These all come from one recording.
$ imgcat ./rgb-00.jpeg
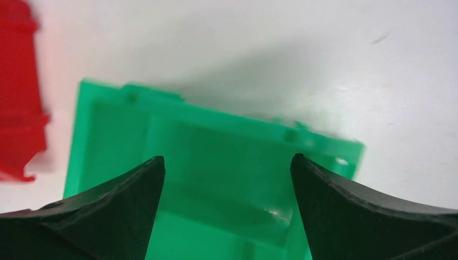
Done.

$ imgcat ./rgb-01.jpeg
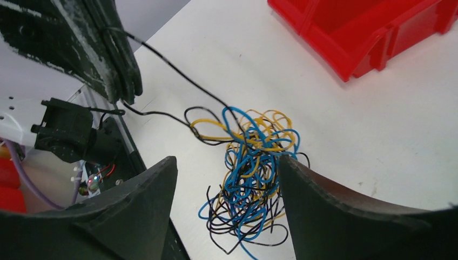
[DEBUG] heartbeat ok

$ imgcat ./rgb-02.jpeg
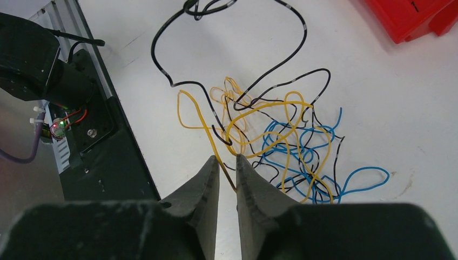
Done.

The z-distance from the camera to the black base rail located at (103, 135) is 34.5 centimetres.
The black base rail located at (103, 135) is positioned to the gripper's left.
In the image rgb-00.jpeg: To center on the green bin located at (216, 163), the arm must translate left.
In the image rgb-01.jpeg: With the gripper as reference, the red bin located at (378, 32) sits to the right.
